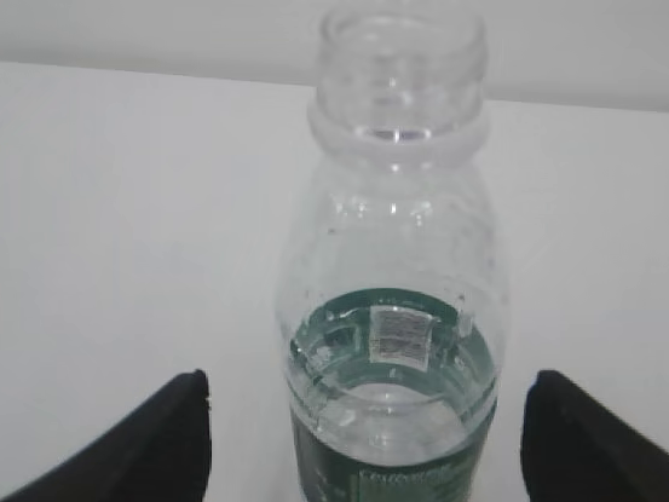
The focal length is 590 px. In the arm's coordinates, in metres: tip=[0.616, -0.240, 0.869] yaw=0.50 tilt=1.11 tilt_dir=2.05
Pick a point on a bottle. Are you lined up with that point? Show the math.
Bottle: pixel (379, 275)
Going straight down, the gripper lands at: (357, 453)
Error right in the picture ≈ 0.016 m
Error up in the picture ≈ 0.130 m
Picture right, in the arm's axes = (cos(yaw), sin(yaw)) = (cos(0.50), sin(0.50)) = (0.878, 0.479)
Picture up, in the arm's axes = (-sin(yaw), cos(yaw)) = (-0.479, 0.878)
Move = error right × picture right + error up × picture up = 0.016 × (0.878, 0.479) + 0.130 × (-0.479, 0.878) = (-0.048, 0.122) m
New position = tip + move = (0.616, -0.240) + (-0.048, 0.122) = (0.568, -0.118) m
Length of the move = √((-0.048)² + 0.122²) = 0.131 m
Lined up (within 0.02 m)? 0.131 ≥ 0.02, so no
